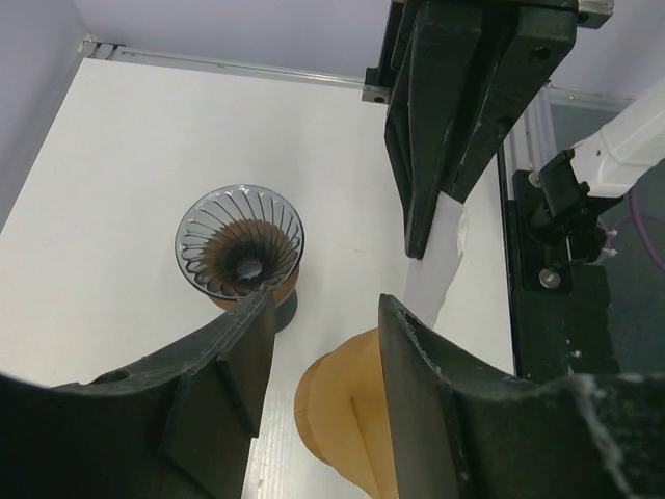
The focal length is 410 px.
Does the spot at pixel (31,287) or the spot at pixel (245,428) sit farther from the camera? spot at pixel (31,287)
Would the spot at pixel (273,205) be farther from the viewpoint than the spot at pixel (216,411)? yep
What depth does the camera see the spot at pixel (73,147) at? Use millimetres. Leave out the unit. 605
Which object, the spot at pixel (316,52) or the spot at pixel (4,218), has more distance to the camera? spot at pixel (316,52)
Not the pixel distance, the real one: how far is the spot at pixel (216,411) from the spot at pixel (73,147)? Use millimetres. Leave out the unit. 671
